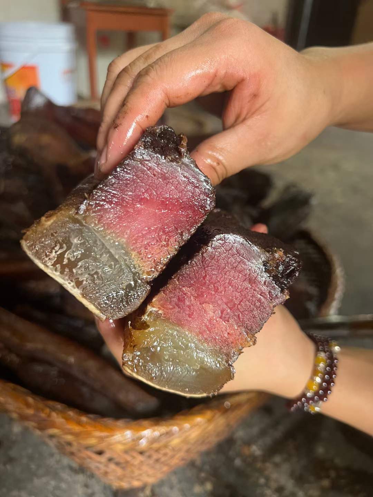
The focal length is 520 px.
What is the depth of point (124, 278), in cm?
21.3
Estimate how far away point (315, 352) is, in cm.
29.5
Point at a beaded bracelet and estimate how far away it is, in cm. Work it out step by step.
Pixel: (319, 376)
Edges: (308, 411), (330, 339)
Size in pixels = √((330 - 308)² + (411 - 339)²) = 75 px
Physical size ≈ 4.2 cm
Depth = focal length × physical size / size in pixels = 520 × 4.2 / 75 = 29.1 cm
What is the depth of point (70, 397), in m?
0.283
